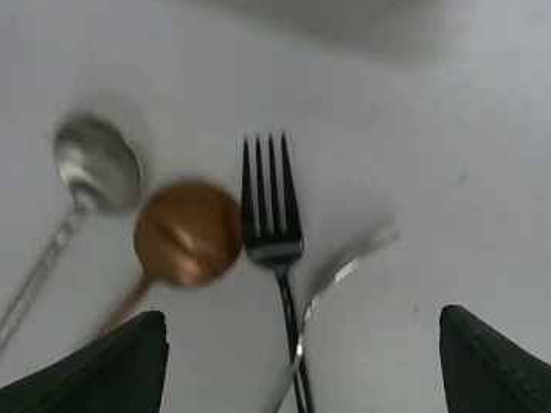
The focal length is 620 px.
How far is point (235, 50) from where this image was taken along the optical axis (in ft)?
0.917

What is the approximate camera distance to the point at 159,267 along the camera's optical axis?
11.09 inches

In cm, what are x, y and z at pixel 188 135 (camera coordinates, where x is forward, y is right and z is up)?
(28.9, -3.9, 3.2)

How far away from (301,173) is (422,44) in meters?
0.077

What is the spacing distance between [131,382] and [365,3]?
0.201 metres

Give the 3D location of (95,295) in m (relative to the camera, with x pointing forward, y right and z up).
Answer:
(0.309, -0.089, -0.044)

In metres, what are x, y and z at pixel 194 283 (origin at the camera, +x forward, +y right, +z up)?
(0.281, -0.036, -0.035)

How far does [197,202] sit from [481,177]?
127mm

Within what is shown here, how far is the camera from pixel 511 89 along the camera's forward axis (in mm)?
258

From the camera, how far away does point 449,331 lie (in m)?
0.130

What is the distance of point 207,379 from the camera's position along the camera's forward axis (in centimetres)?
30.3

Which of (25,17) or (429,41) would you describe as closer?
(429,41)

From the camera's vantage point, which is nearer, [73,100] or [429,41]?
[429,41]

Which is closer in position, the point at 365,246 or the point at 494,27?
the point at 494,27

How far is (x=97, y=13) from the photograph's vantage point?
0.290 metres

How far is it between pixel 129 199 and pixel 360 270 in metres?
0.112

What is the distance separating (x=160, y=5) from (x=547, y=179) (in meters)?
0.187

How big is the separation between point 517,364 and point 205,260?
0.194 meters

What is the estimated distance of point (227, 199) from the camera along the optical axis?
0.286 m

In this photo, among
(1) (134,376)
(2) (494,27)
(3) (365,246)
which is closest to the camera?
(1) (134,376)

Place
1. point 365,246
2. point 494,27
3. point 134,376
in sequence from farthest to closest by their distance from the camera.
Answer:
point 365,246 → point 494,27 → point 134,376

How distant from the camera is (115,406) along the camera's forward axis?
111 millimetres

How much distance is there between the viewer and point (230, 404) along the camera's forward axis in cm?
30.3
